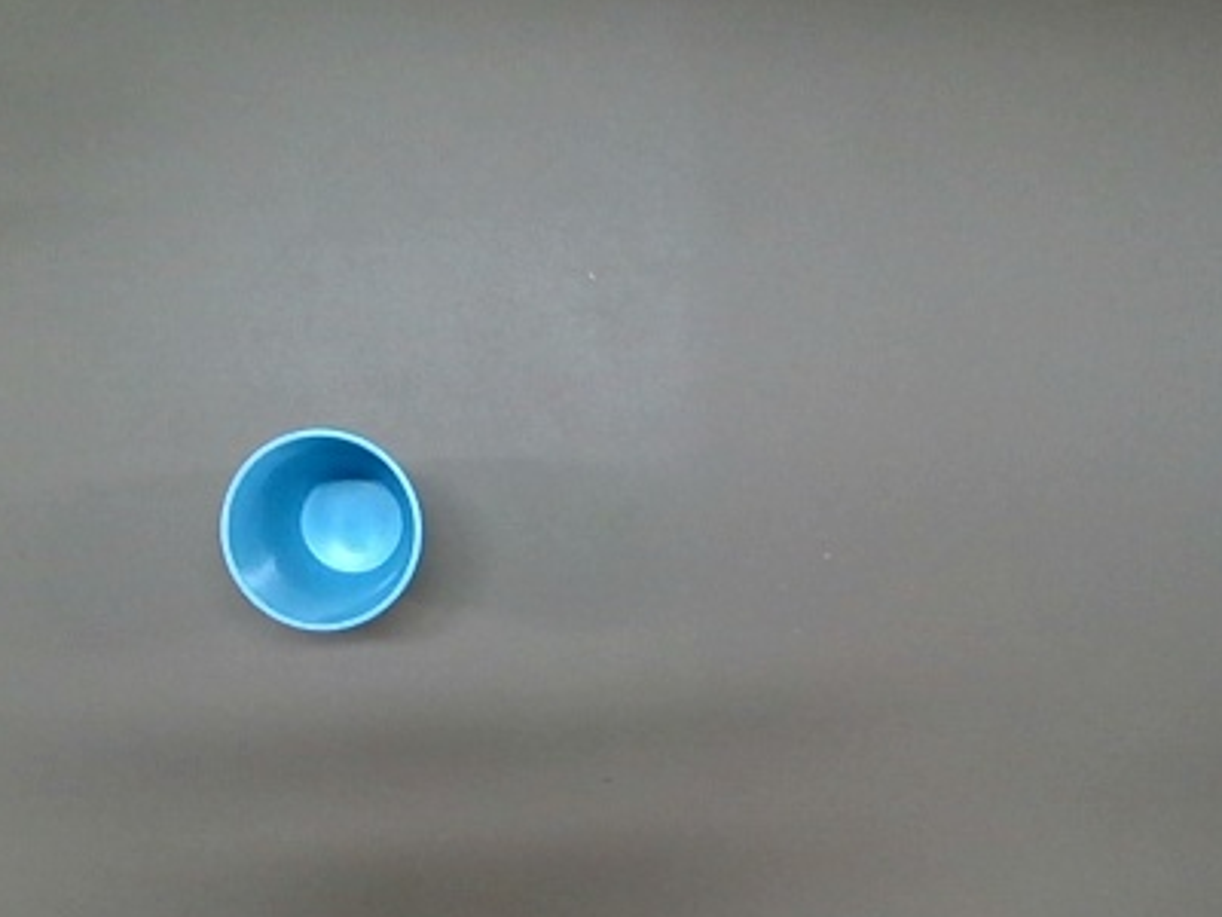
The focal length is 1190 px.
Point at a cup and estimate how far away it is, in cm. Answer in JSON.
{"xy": [322, 530], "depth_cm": 55.5}
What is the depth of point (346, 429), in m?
0.560
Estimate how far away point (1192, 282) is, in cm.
57.1
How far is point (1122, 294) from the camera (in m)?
0.570
